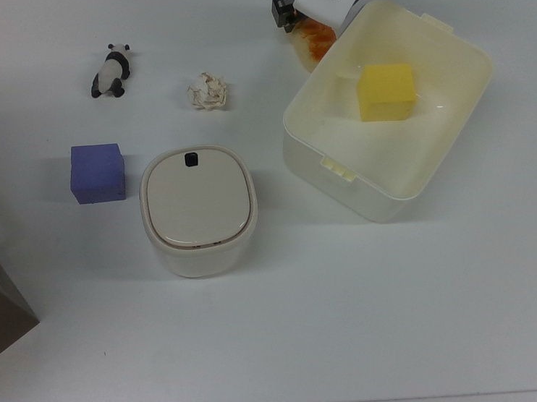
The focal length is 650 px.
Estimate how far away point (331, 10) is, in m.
0.76
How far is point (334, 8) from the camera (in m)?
0.76
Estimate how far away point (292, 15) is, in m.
0.92
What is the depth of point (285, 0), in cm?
86.8
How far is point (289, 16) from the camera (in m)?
0.92
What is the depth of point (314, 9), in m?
0.76
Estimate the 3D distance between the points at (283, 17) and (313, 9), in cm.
13.2
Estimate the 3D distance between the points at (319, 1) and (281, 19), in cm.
14.1
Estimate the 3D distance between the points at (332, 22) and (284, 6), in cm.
11.9
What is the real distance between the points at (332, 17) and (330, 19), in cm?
0.3
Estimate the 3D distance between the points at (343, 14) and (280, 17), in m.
0.14
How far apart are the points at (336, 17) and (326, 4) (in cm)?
2.0
